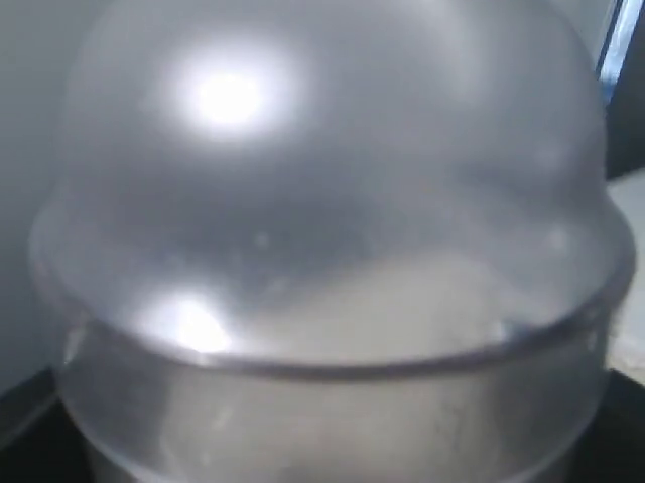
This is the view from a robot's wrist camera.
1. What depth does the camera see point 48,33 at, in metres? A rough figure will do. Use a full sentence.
The camera sees point 48,33 at a depth of 0.67m.
